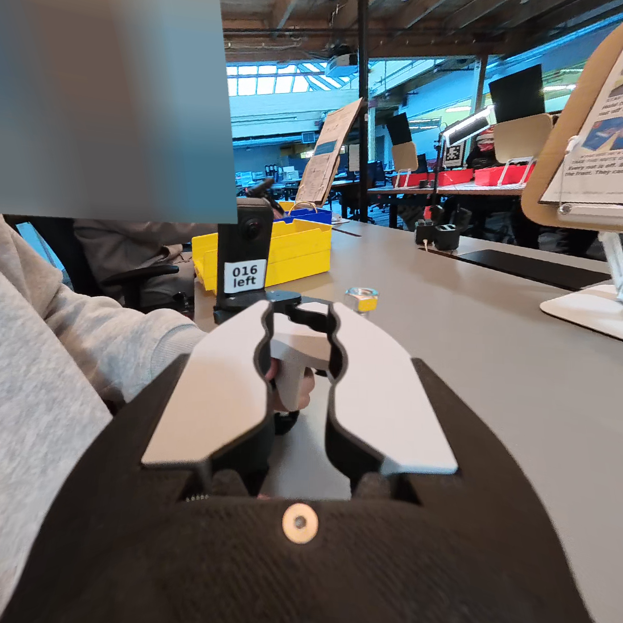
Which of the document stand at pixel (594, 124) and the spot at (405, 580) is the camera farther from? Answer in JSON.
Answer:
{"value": "document stand at pixel (594, 124)"}
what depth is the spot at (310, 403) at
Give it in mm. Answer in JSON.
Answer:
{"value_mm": 299}
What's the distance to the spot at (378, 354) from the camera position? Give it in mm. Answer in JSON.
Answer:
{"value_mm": 97}
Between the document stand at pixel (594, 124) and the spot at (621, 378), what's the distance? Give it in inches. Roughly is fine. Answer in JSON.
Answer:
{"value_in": 11}
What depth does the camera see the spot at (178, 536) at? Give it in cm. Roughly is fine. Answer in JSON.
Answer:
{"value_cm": 5}
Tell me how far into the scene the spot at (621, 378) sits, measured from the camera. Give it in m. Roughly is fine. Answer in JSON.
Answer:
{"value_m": 0.29}
